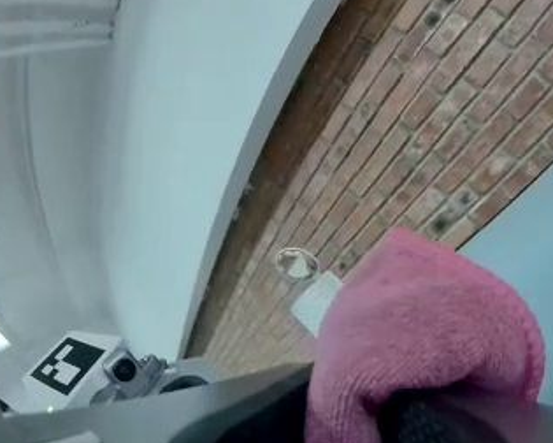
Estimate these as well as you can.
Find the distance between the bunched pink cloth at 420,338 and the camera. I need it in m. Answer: In this image, the depth of the bunched pink cloth at 420,338 is roughly 0.066 m.
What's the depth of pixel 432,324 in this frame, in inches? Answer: The camera is separated from pixel 432,324 by 2.6 in.
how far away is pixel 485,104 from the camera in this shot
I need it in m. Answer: Seen from the camera, pixel 485,104 lies at a depth of 0.447 m.
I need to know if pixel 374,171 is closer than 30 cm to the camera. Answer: no
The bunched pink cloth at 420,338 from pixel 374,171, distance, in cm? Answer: The bunched pink cloth at 420,338 and pixel 374,171 are 68.0 cm apart.
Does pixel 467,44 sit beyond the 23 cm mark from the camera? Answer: yes
